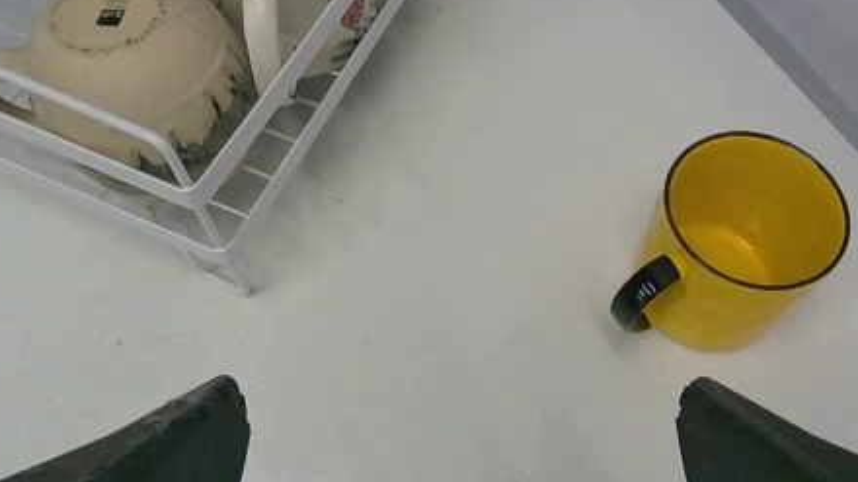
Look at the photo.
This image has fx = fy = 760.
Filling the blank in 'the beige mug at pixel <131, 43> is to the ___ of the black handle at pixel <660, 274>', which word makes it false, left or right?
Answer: Right
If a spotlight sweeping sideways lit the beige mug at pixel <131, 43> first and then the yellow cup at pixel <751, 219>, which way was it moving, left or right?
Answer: Right
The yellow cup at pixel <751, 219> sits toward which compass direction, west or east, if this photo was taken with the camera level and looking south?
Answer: West
